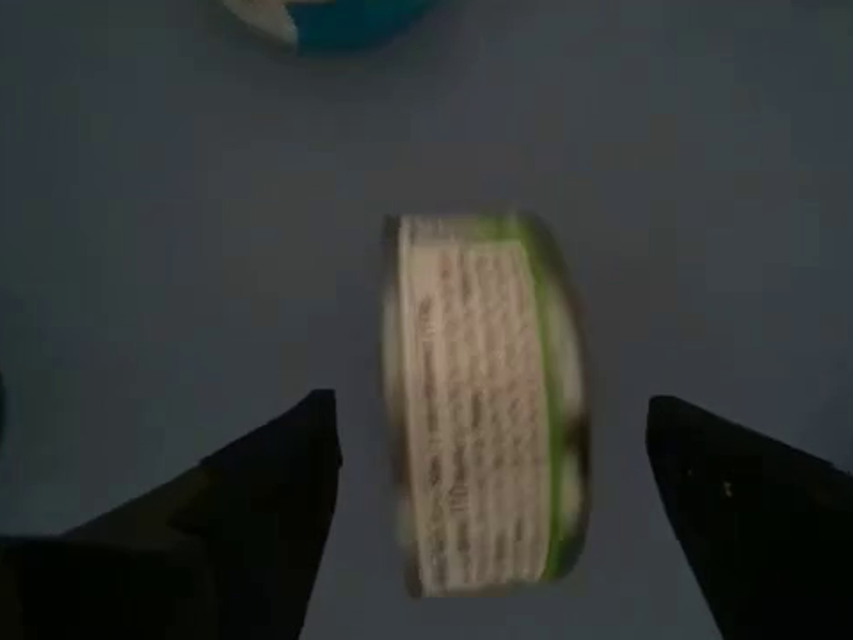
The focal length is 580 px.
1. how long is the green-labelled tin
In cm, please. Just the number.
7.0
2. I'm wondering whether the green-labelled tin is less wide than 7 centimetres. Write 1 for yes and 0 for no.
1
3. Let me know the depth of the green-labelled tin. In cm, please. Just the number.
9.4
